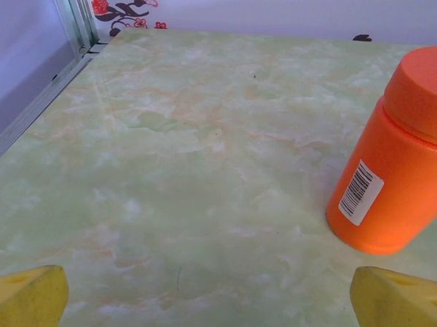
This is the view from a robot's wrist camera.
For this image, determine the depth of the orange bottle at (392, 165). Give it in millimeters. 130
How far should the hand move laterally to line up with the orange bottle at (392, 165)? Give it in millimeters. right: 85
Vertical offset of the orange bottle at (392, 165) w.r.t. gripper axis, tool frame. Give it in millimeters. up: 12
